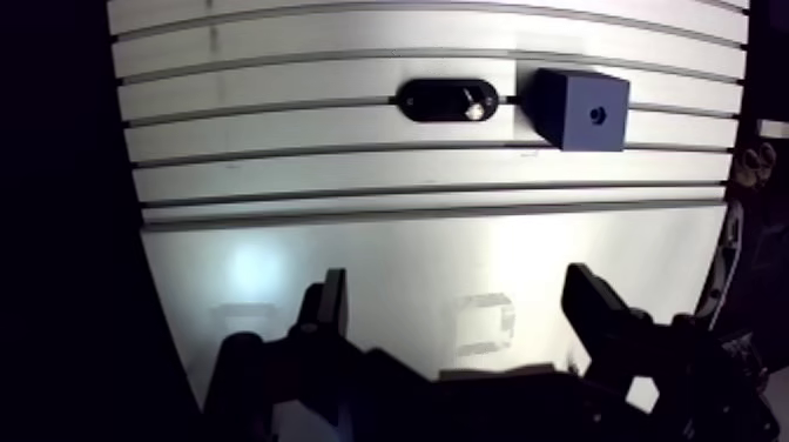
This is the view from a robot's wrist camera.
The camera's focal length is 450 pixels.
Whats the length of the black oval holder at 447,101
Measure in cm.
=> 11.1 centimeters or so.
For the bare smooth plate at 389,269 and the black oval holder at 447,101, which is farther from the camera?
=> The bare smooth plate is deeper.
I need the actual distance from the dark blue cube at 580,108 to the slotted table at 353,176, not the on-screen one. Measure in cm.
=> About 24.8 centimeters.
